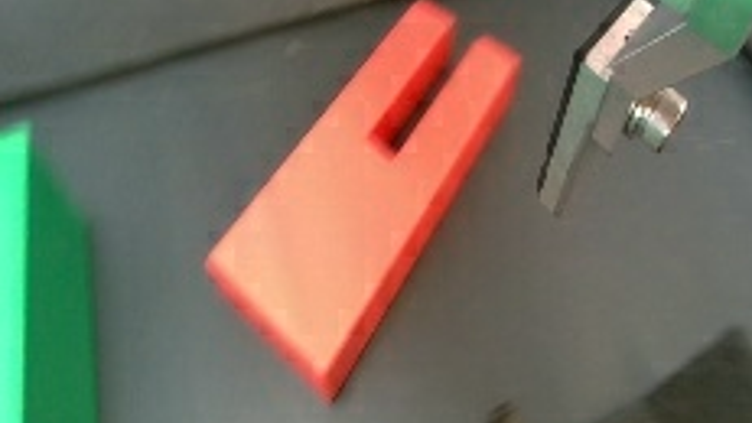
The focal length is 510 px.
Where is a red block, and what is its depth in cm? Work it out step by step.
Pixel: (320, 255)
Edges: (268, 332), (454, 26)
Size in pixels = √((454 − 268)² + (332 − 26)²) = 358 px
Actual size ≈ 15.3 cm
Depth = focal length × actual size / size in pixels = 510 × 15.3 / 358 = 21.8 cm
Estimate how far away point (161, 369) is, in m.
0.205
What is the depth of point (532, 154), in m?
0.259
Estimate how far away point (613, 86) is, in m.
0.104
